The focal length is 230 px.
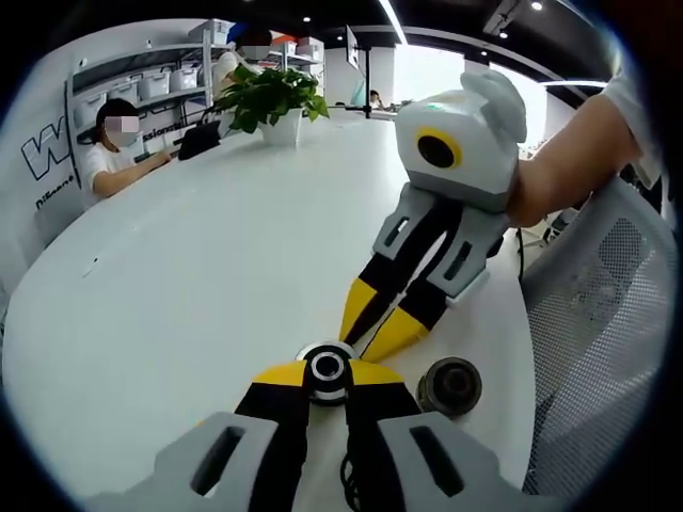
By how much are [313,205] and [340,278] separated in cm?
15.3

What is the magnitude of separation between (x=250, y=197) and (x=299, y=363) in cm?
31.8

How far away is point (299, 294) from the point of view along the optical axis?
0.191 metres

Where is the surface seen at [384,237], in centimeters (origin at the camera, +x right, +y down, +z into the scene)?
(3.4, -1.6, 16.0)

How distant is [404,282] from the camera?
15.5cm

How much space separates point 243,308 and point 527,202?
9.97 inches

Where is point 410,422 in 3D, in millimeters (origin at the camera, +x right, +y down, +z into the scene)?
(22, 50, 53)

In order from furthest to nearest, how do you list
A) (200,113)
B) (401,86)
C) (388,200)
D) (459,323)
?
(401,86), (200,113), (388,200), (459,323)

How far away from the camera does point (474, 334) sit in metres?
0.154

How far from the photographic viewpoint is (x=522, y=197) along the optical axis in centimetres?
12.8

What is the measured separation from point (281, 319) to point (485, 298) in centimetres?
18.8

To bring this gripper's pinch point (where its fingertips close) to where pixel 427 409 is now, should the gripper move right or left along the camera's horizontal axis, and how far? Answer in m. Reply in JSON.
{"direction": "right", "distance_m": 0.052}

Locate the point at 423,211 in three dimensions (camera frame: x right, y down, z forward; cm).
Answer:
(6.1, -3.4, 15.1)

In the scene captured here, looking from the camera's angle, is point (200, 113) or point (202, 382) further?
point (200, 113)

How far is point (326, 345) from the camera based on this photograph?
0.135 metres

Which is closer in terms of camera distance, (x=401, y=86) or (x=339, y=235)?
(x=339, y=235)

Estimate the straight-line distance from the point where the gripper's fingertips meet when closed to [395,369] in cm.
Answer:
4.6

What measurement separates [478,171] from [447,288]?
6.9 cm

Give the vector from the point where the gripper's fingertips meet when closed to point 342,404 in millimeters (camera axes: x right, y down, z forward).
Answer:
(-1, 32, 4)

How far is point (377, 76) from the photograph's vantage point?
3.582 meters

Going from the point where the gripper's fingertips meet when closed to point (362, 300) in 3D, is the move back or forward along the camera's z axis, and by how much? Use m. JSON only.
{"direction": "forward", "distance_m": 0.033}

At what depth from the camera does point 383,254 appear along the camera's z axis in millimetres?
154

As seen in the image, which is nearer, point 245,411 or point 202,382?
point 245,411

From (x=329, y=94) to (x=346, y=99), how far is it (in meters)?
0.410

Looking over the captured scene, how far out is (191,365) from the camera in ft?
0.438

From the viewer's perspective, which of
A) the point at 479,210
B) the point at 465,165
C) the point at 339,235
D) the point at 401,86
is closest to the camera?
the point at 465,165

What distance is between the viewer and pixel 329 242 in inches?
9.79
